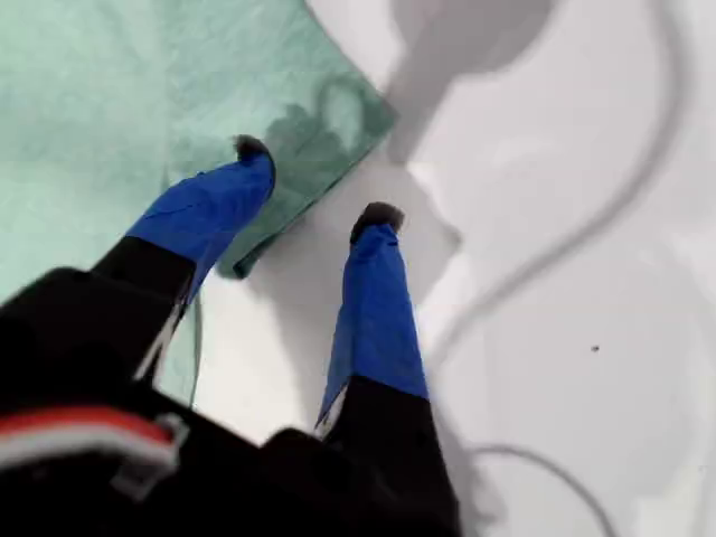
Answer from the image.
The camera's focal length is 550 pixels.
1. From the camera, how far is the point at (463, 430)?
The camera's distance to the point at (463, 430) comes out to 21.4 centimetres.
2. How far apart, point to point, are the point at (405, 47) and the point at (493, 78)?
Taking depth into account, the point at (405, 47) and the point at (493, 78) are 3.2 centimetres apart.
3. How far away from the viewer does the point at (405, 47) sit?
From where the picture was taken, the point at (405, 47) is about 18.7 centimetres away.
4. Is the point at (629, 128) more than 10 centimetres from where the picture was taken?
Yes.
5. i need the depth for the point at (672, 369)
Along the camera's viewing axis, the point at (672, 369) is 18.0 centimetres out.
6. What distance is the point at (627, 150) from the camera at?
The point at (627, 150) lies at roughly 16.9 centimetres from the camera.
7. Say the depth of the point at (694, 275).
The camera depth at the point at (694, 275) is 17.1 centimetres.
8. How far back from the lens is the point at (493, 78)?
The camera's distance to the point at (493, 78) comes out to 17.8 centimetres.
